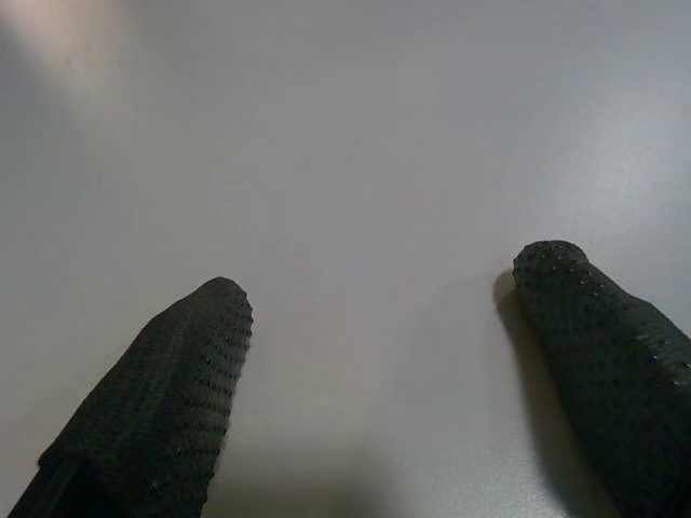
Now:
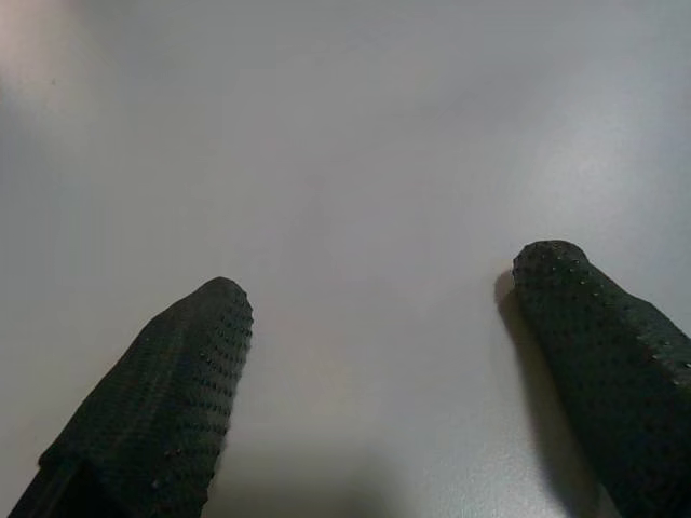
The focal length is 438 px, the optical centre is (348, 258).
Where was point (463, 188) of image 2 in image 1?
[544, 180]
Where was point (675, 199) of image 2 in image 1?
out of view
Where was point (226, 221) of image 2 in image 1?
[299, 200]
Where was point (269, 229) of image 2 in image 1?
[344, 209]
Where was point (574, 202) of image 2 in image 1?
[664, 200]
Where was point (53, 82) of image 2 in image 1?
[123, 61]
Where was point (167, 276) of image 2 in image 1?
[242, 249]
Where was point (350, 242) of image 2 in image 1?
[428, 226]
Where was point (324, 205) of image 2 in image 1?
[399, 189]
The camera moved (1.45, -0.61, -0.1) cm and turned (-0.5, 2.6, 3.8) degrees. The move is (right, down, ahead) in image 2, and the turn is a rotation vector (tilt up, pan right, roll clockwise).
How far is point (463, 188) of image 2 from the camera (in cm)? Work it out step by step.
In image 1: (544, 180)
Lens distortion: small
Corrected for the turn = (544, 180) rotated by (0.5, -2.6, -3.8) degrees = (515, 166)
Shift in x = 515 − 463 = 52 px
Pixels from centre = 515 − 348 = 167 px
Depth = (focal length × move right − pixels from centre × move ahead) ÷ shift = (438 × 1.45 − 167 × (-0.1)) ÷ 52 = (635.1 − (-16.7)) ÷ 52 = 651.8 ÷ 52 = 12.5 cm
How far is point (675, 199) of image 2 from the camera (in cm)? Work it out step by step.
In image 1: out of view, so can't triangulate
Depth by eye ≈ 11.2 cm
